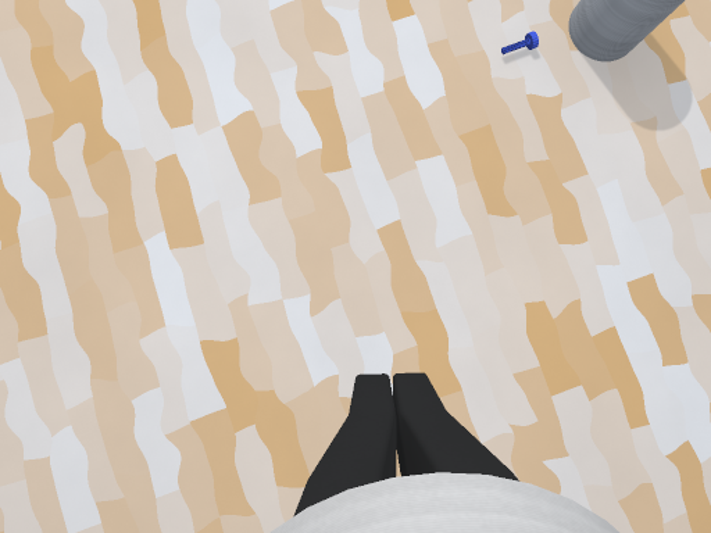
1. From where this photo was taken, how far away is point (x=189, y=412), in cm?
27.7 cm
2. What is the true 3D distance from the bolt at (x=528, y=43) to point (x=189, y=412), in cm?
29.0 cm
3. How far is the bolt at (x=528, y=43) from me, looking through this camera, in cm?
29.4 cm
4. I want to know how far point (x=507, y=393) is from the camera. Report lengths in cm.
28.0 cm
